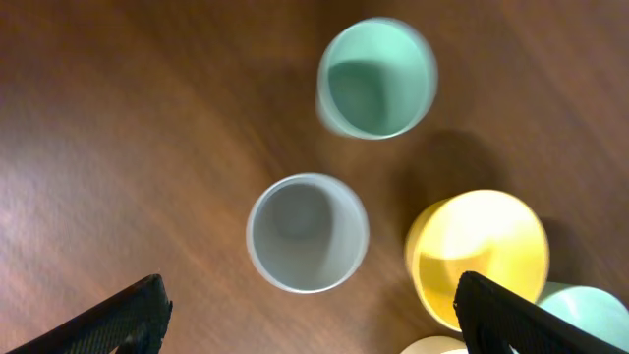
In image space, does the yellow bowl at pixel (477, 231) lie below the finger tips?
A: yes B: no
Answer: B: no
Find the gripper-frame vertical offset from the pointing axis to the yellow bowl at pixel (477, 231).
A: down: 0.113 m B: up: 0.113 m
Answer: A: down: 0.113 m
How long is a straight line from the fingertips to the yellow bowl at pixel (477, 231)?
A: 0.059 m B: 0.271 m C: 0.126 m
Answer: B: 0.271 m
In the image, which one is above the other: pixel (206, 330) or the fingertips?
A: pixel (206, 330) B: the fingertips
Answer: B: the fingertips
